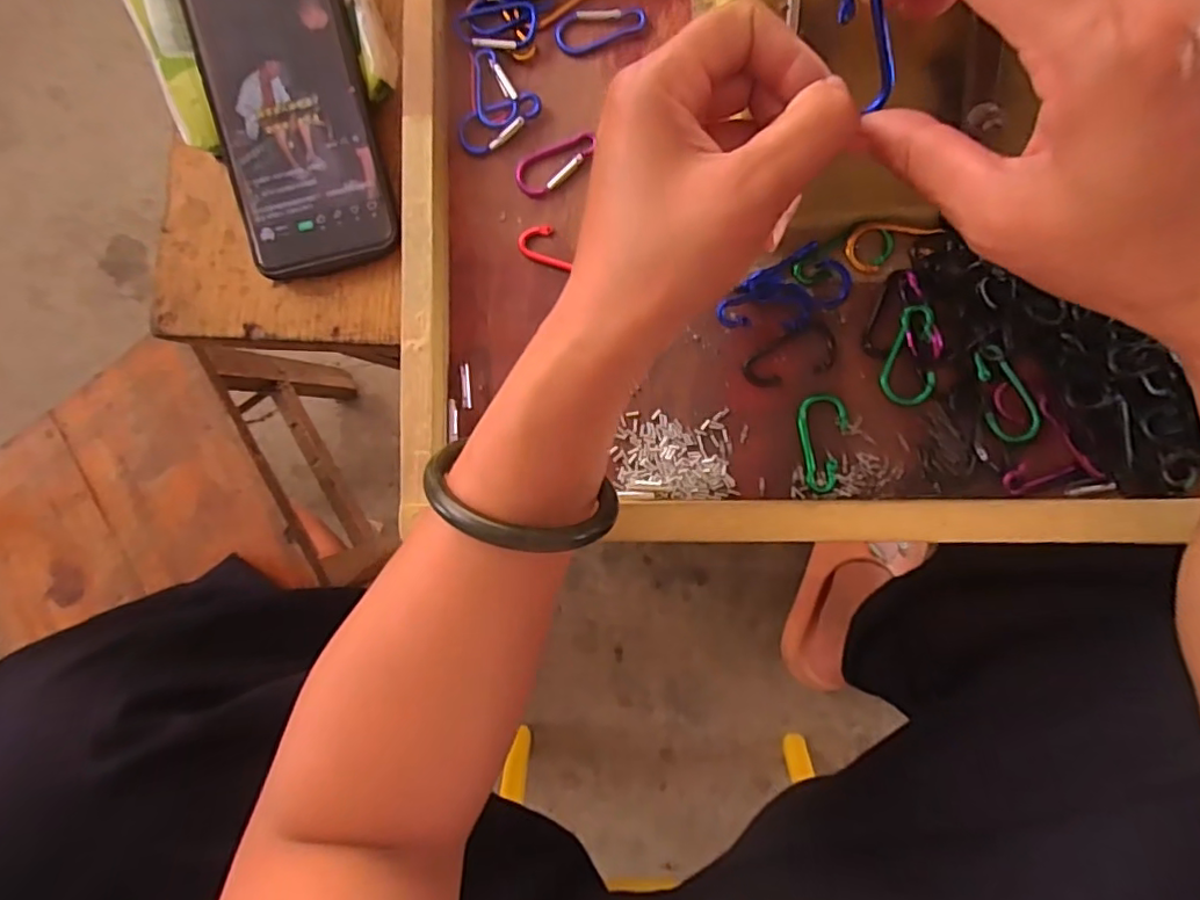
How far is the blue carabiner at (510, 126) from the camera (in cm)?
32.8
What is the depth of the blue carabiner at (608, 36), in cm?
33.0
